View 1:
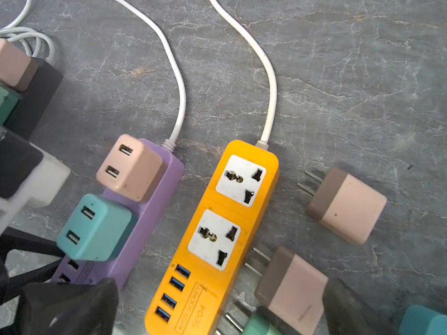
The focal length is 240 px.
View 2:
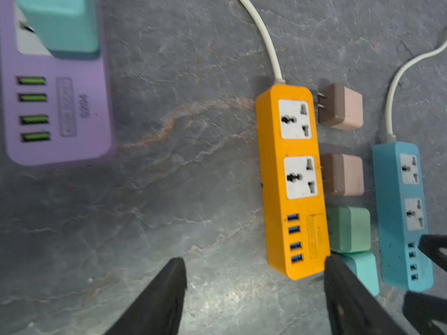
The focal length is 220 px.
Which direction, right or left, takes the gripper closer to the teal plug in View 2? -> Right
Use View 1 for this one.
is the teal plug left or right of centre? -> Left
